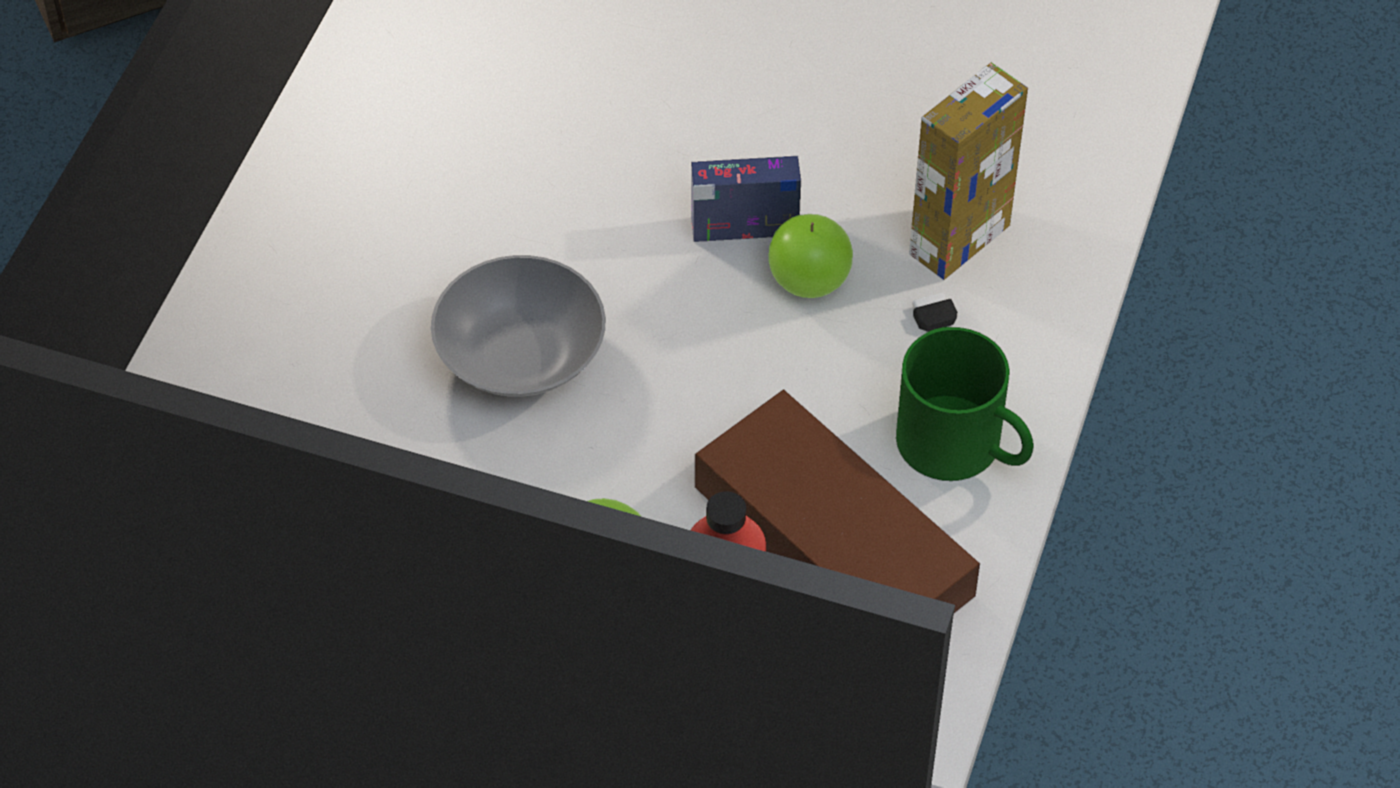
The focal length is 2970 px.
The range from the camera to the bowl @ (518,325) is 8 ft.
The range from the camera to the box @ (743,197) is 8 ft.
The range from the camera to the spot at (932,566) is 8 ft.
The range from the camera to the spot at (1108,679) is 11 ft.
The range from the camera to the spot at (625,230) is 8 ft.
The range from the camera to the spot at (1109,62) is 9 ft.
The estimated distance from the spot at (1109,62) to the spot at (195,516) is 4 ft.
